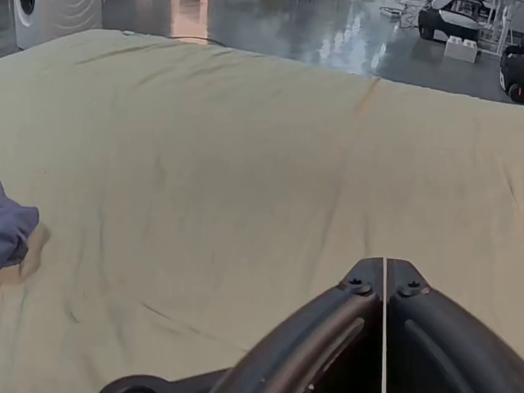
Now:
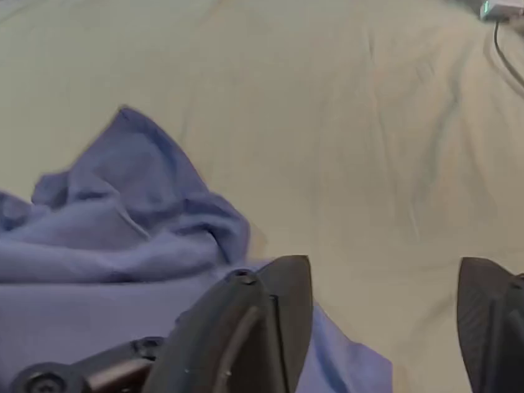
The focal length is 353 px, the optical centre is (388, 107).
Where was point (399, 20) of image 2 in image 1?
out of view
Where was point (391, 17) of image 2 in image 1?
[517, 153]
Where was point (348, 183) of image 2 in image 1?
[521, 315]
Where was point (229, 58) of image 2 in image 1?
[388, 177]
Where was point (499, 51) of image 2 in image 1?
out of view
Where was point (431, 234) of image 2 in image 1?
out of view
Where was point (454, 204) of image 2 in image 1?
out of view
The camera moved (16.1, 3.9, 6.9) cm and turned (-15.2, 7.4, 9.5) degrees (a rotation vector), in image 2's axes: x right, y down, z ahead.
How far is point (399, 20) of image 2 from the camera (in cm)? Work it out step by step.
Match in image 1: out of view, so can't triangulate
Depth ≈ 62.3 cm
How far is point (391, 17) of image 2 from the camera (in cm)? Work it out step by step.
Match in image 1: (517, 153)
Lens distortion: too large to triangulate
Depth ≈ 63.1 cm
